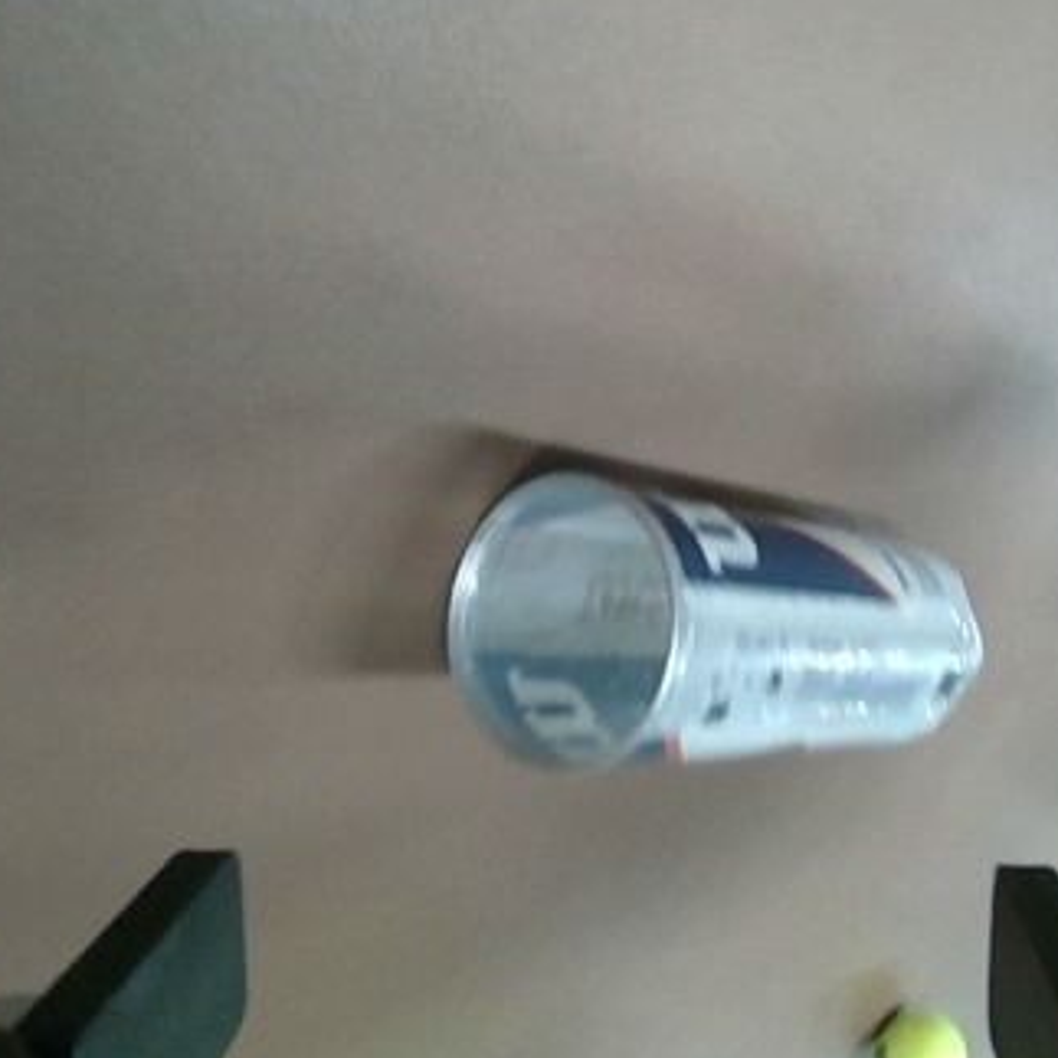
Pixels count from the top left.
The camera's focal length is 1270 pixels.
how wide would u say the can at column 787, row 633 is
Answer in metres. About 0.072 metres across.
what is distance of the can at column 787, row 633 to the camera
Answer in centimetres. Depth: 36.0 centimetres.
